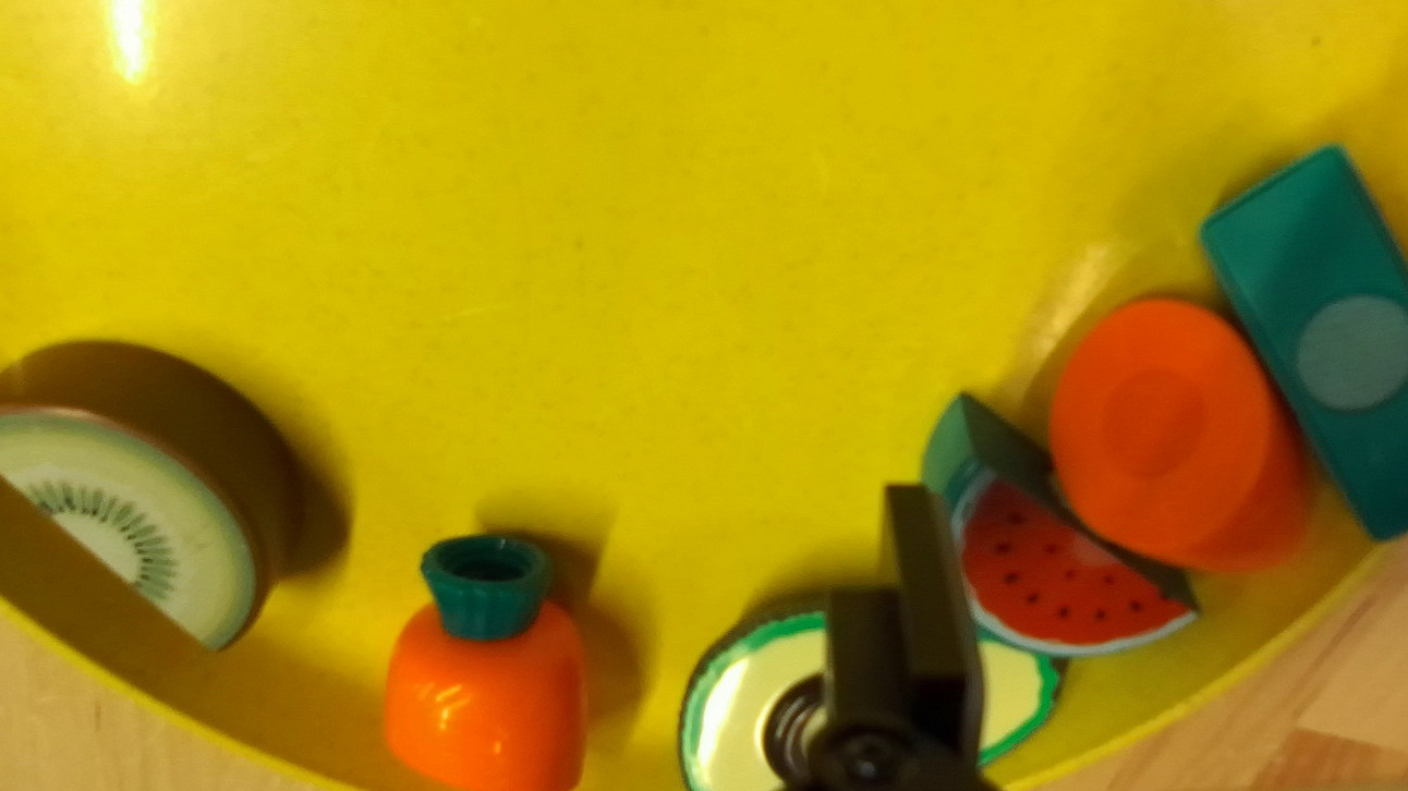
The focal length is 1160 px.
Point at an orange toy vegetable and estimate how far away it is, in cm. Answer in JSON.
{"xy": [1175, 442], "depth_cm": 16.6}
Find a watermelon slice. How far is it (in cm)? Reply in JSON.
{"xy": [1058, 598], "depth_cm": 18.7}
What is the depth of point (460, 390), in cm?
18.6
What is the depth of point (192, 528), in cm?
17.7
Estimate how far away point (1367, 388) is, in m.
0.156
